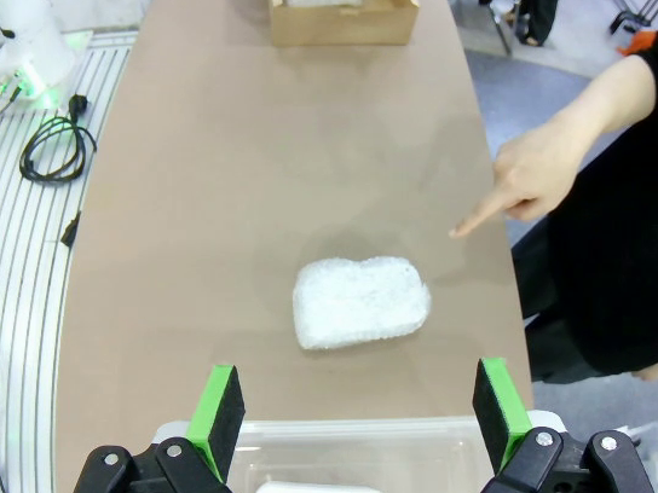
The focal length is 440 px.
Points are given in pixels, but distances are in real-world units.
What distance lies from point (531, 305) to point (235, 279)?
0.574 metres

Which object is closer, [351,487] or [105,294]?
[351,487]

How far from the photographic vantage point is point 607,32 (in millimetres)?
2454

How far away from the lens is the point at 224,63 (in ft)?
2.185

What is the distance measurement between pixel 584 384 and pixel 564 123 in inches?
57.13

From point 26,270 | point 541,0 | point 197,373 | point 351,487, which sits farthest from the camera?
point 541,0

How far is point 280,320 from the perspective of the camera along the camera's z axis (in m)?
0.515

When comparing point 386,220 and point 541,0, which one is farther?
point 541,0

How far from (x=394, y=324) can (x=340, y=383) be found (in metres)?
0.096

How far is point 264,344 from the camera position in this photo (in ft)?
1.647

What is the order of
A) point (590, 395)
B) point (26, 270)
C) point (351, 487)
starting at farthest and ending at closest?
point (590, 395), point (26, 270), point (351, 487)

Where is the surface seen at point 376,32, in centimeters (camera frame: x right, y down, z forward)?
(7.8, -36.6, 69.0)

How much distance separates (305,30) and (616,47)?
2854mm

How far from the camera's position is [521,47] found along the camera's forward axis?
2.161 meters

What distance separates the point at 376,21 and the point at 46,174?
64.1 cm

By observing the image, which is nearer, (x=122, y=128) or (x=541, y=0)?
(x=122, y=128)

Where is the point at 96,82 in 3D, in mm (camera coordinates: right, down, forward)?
(-489, -340, 790)

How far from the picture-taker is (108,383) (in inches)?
18.15

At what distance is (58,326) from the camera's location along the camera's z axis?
603 millimetres

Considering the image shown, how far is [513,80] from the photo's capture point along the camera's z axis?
202.7 cm

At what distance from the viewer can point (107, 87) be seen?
2.581ft

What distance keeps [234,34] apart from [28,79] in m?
0.449

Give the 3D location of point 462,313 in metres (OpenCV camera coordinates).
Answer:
(0.170, 0.086, 0.542)
